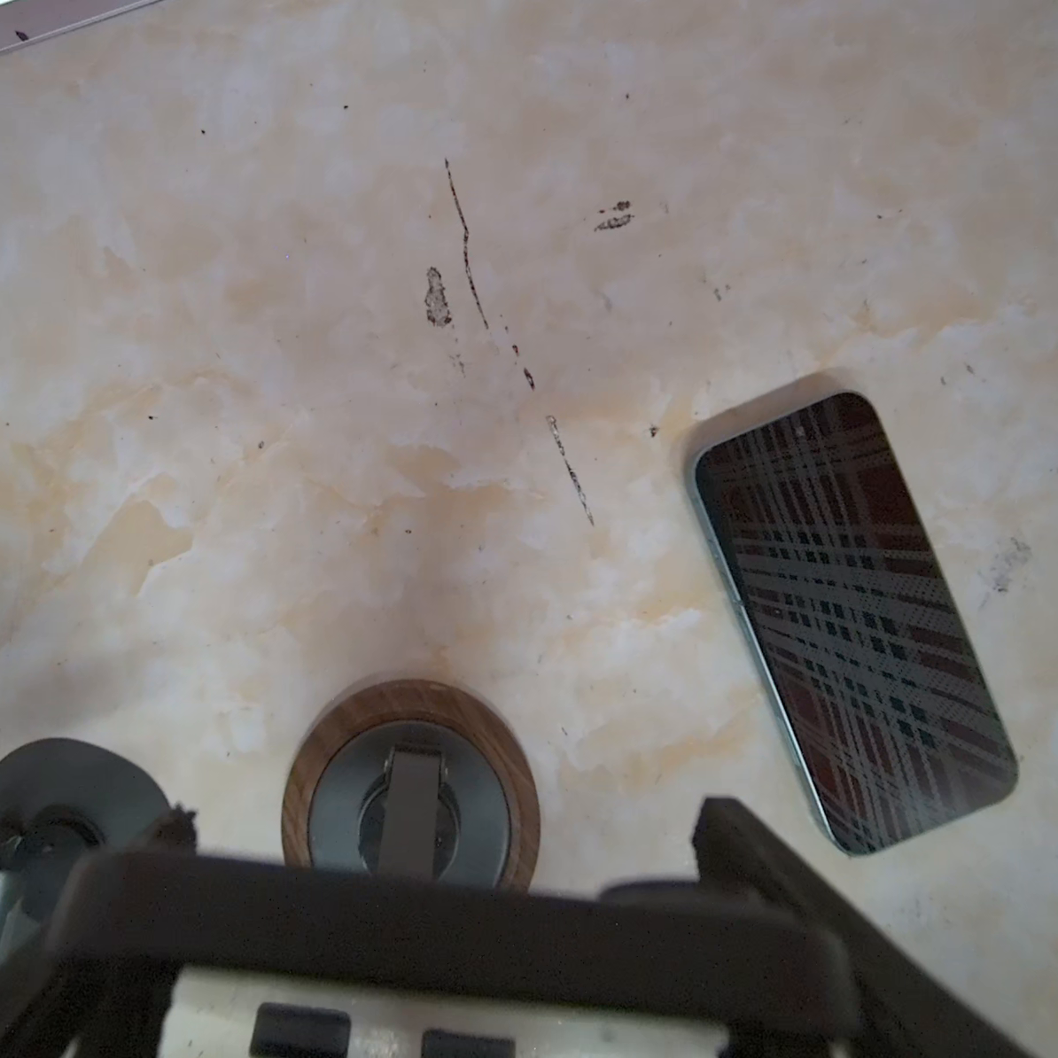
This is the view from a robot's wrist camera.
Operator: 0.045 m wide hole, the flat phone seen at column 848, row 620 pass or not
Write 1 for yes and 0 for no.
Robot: 0
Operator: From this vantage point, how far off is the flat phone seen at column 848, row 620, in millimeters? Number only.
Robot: 212
